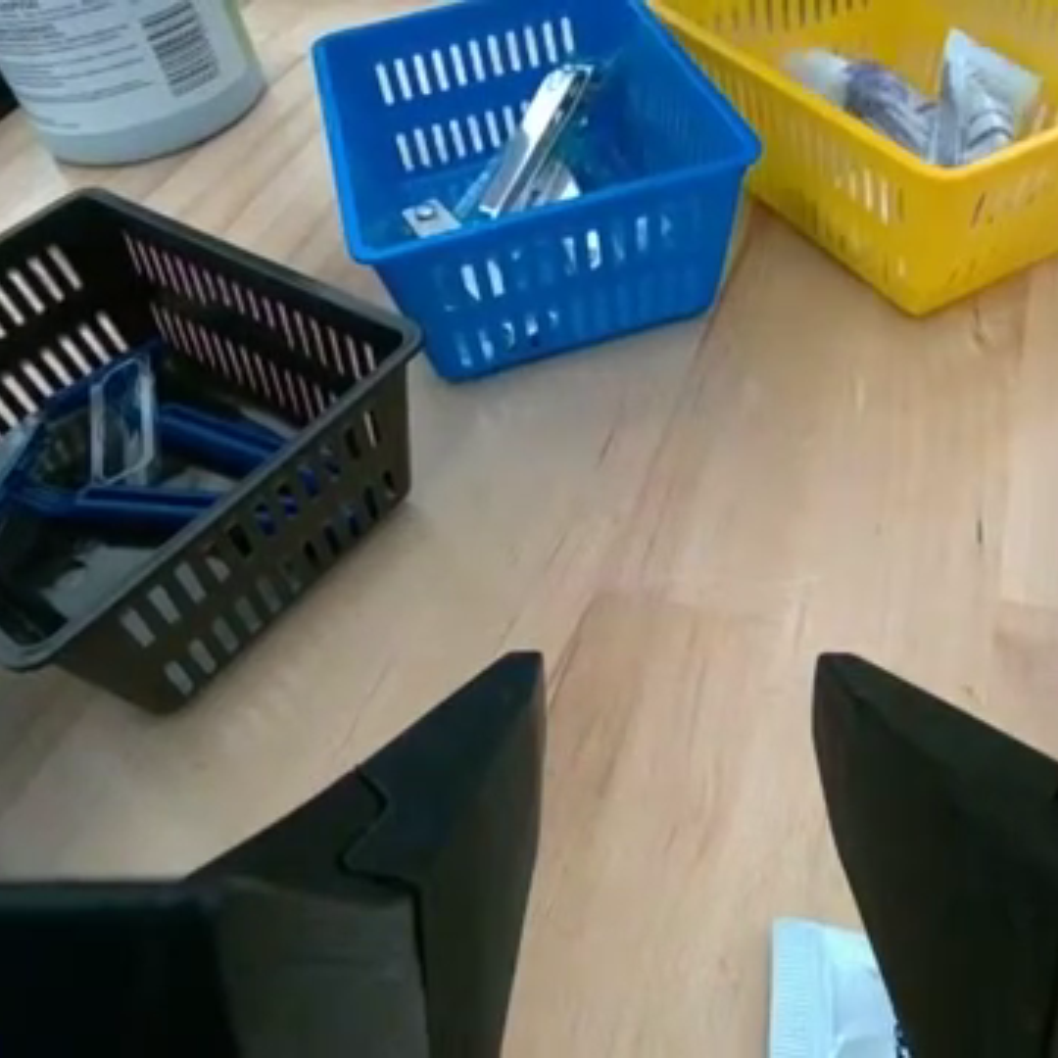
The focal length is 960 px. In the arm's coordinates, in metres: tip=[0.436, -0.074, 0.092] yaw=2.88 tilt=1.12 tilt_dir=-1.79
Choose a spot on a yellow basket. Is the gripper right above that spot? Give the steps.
Yellow basket: pixel (1033, 177)
Spot straight below the gripper: (693, 988)
Gap right in the picture ≈ 0.105 m
Gap up in the picture ≈ 0.188 m
Picture right, in the arm's axes = (cos(yaw), sin(yaw)) = (cos(2.88), sin(2.88)) = (-0.966, 0.259)
Picture up, in the arm's axes = (-sin(yaw), cos(yaw)) = (-0.259, -0.966)
Move = gap right × picture right + gap up × picture up = 0.105 × (-0.966, 0.259) + 0.188 × (-0.259, -0.966) = (-0.150, -0.154) m
New position = tip + move = (0.436, -0.074) + (-0.150, -0.154) = (0.286, -0.228) m
Distance to move = √((-0.150)² + (-0.154)²) = 0.215 m
Lined up (within 0.02 m)? 0.215 ≥ 0.02, so no
